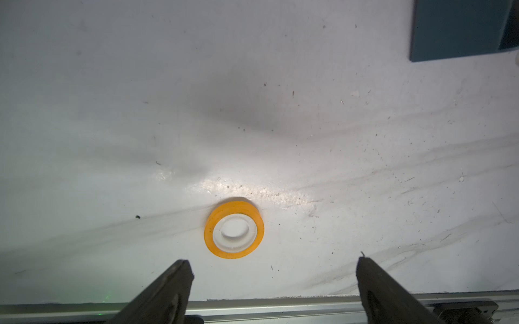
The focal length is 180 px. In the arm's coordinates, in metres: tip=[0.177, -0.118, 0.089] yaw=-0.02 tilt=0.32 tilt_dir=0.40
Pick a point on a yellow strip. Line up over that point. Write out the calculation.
Yellow strip: at (235, 207)
Where the gripper would land: (241, 192)
Error right in the image ≈ -0.008 m
Error up in the image ≈ -0.009 m
Image right, in the arm's axes = (cos(yaw), sin(yaw)) = (cos(-0.02), sin(-0.02)) = (1.000, -0.020)
Image up, in the arm's axes = (-sin(yaw), cos(yaw)) = (0.020, 1.000)
Move = error right × image right + error up × image up = -0.008 × (1.000, -0.020) + (-0.009) × (0.020, 1.000) = (-0.008, -0.009) m
New position = tip + move = (0.177, -0.118) + (-0.008, -0.009) = (0.169, -0.127) m
Distance to move = √((-0.008)² + (-0.009)²) = 0.012 m
Lined up before moving (within 0.02 m)? 0.012 < 0.02, so yes
